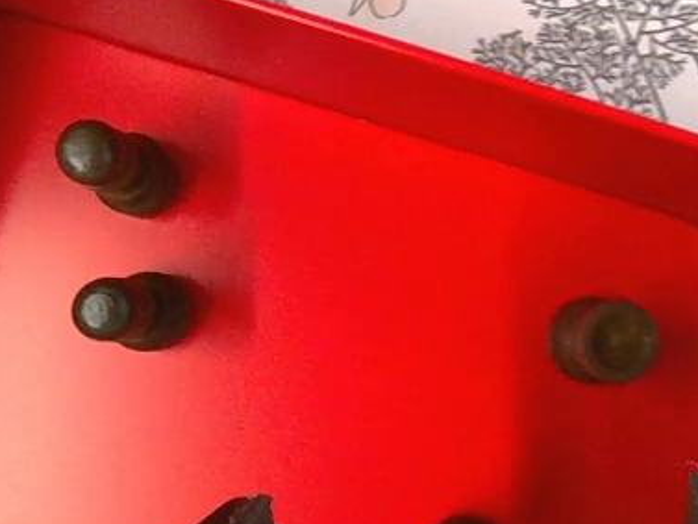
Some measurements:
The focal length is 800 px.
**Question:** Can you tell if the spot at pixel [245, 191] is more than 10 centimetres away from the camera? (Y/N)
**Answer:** Y

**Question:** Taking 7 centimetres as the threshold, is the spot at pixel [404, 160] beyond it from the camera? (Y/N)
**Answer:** Y

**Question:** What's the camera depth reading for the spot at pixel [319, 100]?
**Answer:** 16.1 centimetres

